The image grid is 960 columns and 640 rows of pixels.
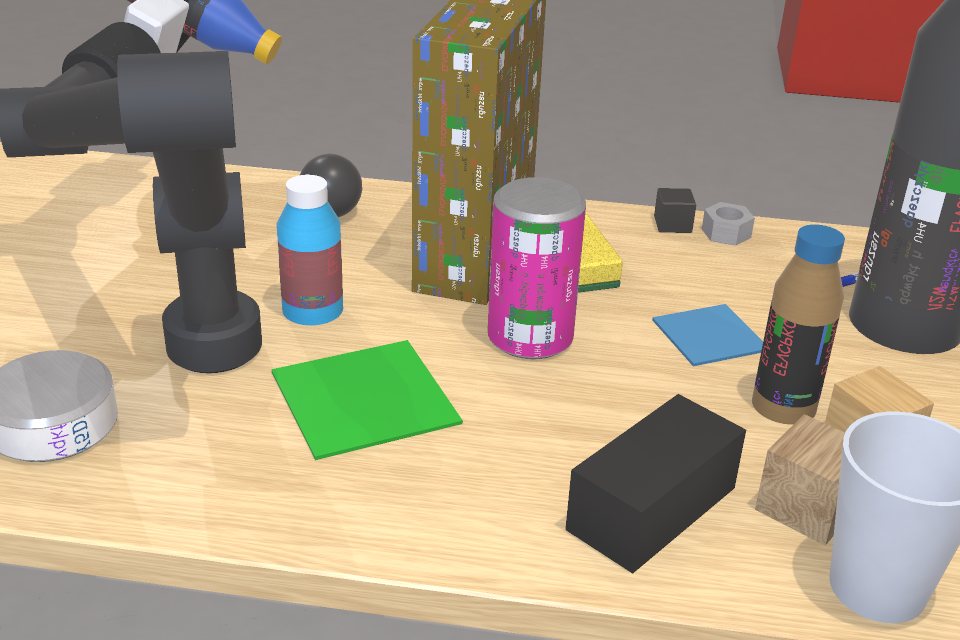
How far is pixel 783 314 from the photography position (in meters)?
0.788

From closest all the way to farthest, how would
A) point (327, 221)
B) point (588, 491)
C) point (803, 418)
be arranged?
point (588, 491) → point (803, 418) → point (327, 221)

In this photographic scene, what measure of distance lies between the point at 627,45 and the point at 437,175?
3.144 m

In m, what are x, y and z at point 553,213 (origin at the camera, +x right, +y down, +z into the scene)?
(0.051, -0.074, 0.819)

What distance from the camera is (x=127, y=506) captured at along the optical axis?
735mm

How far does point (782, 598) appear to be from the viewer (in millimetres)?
689

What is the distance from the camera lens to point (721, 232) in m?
1.037

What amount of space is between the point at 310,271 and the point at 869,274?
426 millimetres

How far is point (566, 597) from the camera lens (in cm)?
68.4

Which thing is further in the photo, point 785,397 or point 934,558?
point 785,397

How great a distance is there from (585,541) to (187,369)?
1.053 ft

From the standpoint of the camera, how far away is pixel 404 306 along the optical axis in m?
0.938

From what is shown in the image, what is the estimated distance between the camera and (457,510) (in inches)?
29.22

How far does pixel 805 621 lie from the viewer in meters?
0.675

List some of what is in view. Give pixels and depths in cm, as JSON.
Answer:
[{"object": "bottle", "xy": [801, 328], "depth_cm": 78.5}, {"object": "block", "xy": [803, 479], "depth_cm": 71.7}]

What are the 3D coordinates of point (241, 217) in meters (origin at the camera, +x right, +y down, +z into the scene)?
(-0.161, -0.069, 0.798)

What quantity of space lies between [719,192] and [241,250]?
86.06 inches

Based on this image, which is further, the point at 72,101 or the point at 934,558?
the point at 72,101
